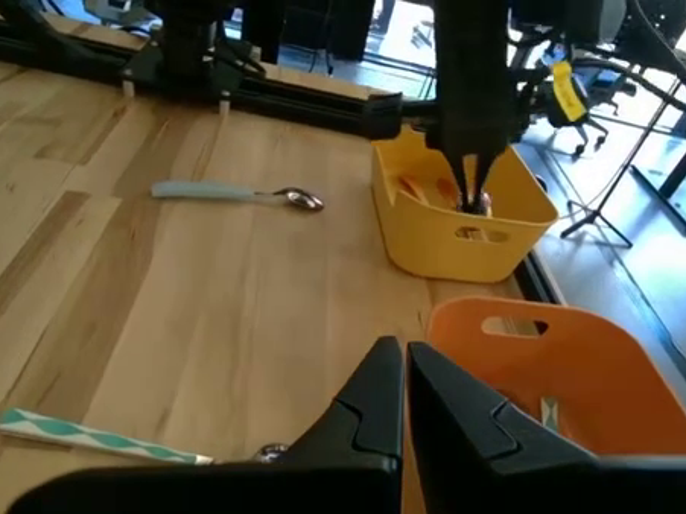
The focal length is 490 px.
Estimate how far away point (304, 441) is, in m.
0.06
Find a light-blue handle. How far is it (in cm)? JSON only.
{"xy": [171, 189], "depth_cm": 43.7}
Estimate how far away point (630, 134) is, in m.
3.37
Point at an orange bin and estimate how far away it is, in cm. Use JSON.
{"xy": [580, 365], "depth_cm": 33.1}
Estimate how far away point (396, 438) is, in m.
0.06
